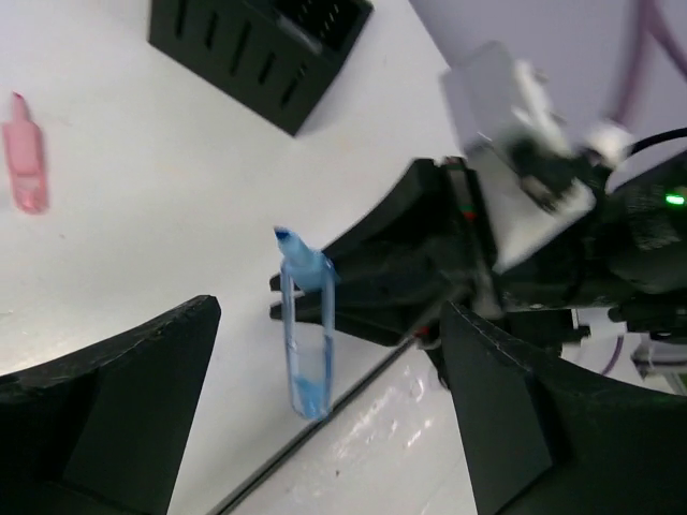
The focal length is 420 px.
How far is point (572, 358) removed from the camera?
637 mm

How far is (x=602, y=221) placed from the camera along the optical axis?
195 millimetres

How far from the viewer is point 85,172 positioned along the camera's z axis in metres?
0.396

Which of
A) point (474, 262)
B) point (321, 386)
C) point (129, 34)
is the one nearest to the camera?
point (474, 262)

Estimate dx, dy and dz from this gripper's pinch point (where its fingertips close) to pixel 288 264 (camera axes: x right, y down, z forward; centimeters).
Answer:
(-2.1, -1.5, 5.4)

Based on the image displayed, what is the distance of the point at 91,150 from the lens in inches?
15.87

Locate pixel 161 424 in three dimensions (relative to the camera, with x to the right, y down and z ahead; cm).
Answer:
(-4.7, 4.2, 10.8)

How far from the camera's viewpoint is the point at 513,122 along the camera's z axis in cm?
13.4

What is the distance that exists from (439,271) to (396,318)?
0.067 m

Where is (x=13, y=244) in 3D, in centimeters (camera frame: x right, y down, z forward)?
(-28.2, -1.5, 35.6)

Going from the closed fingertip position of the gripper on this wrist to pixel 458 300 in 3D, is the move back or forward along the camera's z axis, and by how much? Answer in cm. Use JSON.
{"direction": "forward", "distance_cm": 4.4}

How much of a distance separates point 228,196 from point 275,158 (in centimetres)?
7.8

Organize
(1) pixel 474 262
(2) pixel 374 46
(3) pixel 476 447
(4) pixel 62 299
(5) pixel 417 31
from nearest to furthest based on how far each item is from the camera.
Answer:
(3) pixel 476 447 → (1) pixel 474 262 → (4) pixel 62 299 → (2) pixel 374 46 → (5) pixel 417 31

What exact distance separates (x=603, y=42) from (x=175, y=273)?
60.6cm

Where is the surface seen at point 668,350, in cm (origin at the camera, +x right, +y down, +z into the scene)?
(52.7, 14.4, 67.6)

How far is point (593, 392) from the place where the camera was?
0.225 ft

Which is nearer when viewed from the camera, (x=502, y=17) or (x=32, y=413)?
(x=32, y=413)

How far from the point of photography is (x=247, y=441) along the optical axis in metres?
0.404

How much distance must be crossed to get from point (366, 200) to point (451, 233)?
0.359 m

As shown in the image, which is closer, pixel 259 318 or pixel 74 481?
pixel 74 481

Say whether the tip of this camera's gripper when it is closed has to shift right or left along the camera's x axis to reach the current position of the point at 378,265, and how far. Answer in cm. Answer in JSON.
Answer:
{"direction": "right", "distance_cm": 2.4}

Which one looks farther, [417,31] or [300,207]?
[417,31]

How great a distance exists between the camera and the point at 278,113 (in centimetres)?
48.0

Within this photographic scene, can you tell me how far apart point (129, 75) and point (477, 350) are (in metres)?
0.473

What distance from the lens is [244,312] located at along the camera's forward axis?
0.432 m

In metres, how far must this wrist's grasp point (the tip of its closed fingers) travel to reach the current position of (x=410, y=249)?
0.070

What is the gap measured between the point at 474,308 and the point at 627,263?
72mm
